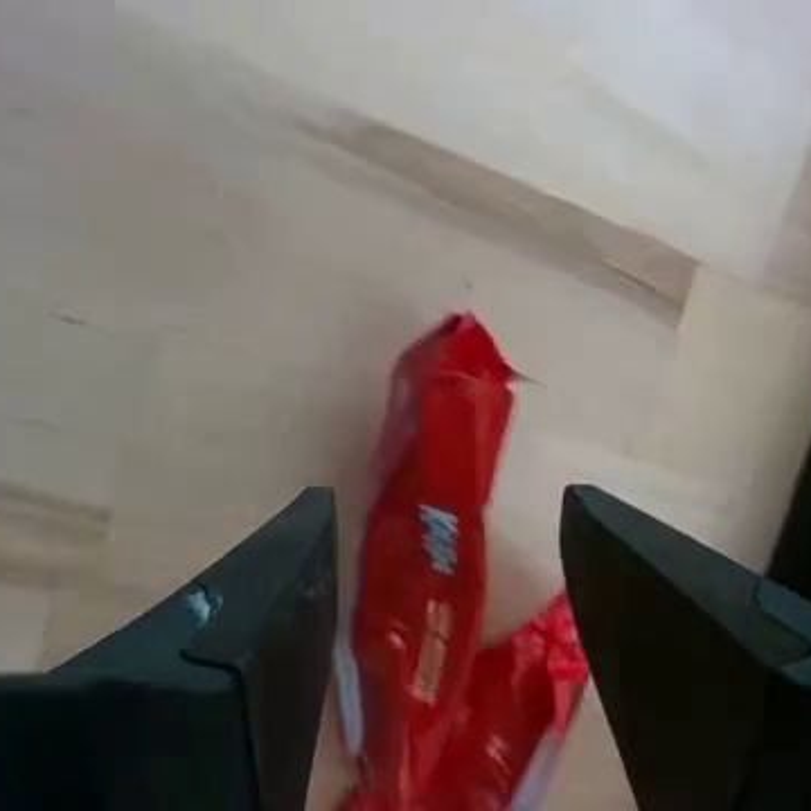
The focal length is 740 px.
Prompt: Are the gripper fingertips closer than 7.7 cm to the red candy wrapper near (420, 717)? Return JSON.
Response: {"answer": true}

